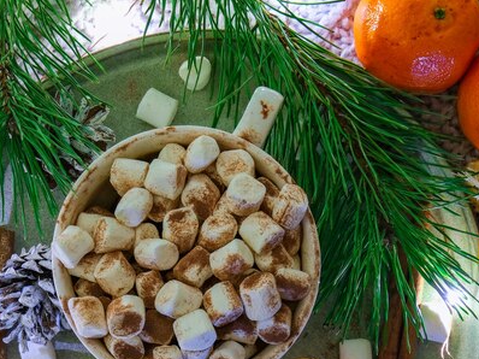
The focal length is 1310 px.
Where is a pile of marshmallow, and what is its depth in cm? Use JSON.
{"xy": [188, 263], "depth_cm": 50.7}
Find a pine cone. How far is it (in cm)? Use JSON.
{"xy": [28, 299], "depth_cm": 54.3}
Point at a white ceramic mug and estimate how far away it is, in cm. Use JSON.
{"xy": [108, 196], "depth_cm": 52.9}
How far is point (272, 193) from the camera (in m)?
0.509
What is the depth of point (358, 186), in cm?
53.1
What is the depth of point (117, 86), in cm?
56.6
